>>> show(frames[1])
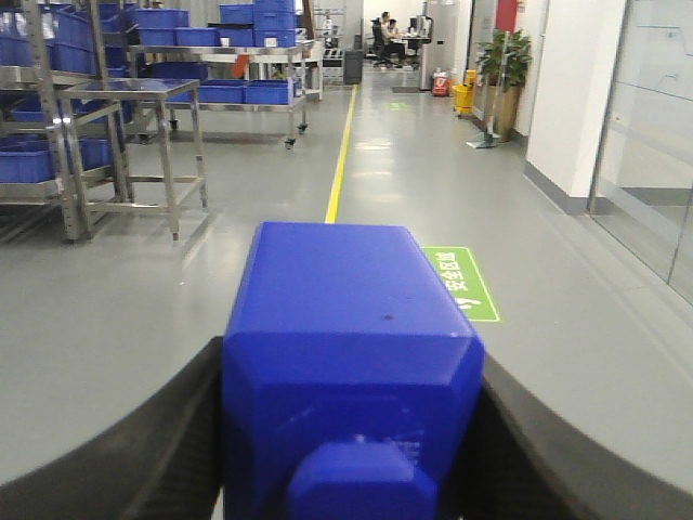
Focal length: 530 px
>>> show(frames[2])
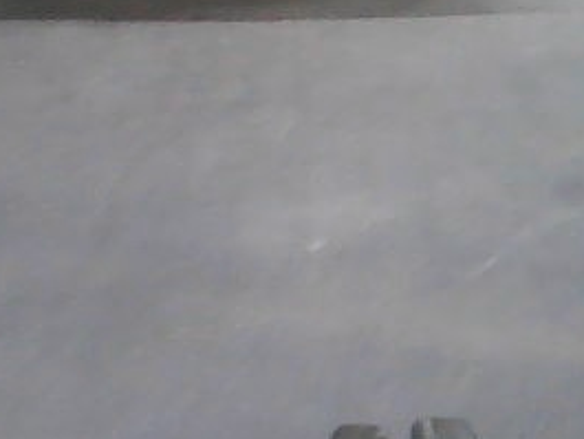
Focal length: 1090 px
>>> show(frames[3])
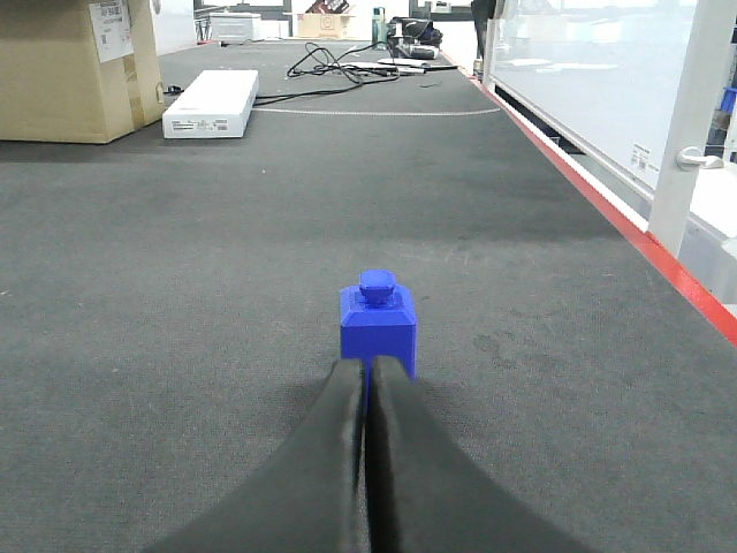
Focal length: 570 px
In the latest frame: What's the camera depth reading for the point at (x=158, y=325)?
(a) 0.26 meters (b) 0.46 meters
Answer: (b)
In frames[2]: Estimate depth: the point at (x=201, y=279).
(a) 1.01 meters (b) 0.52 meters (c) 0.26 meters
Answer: (b)
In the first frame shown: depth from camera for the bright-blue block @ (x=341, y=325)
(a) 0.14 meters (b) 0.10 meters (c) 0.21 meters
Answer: (b)
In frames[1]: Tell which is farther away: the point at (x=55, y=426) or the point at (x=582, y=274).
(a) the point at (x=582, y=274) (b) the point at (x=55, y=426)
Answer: (a)
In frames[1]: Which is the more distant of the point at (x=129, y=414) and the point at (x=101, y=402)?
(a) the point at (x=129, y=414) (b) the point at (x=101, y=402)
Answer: (b)
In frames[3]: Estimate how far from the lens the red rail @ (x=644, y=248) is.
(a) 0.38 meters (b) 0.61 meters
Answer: (b)
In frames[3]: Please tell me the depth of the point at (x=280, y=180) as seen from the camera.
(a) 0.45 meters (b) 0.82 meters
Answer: (b)
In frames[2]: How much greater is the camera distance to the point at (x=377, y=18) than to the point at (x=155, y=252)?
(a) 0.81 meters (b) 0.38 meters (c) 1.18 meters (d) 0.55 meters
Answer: (b)
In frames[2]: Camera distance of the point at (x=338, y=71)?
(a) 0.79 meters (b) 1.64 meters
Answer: (a)
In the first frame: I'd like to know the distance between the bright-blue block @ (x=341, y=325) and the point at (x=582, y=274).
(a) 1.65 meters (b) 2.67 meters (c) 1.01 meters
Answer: (b)
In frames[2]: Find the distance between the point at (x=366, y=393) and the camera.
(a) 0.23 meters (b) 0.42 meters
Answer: (b)
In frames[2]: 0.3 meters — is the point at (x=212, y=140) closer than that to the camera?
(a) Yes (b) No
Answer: (b)
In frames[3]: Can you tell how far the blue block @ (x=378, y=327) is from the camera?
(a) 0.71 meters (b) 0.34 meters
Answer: (b)
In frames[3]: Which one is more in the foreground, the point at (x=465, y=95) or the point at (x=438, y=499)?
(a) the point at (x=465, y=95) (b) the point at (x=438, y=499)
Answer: (b)
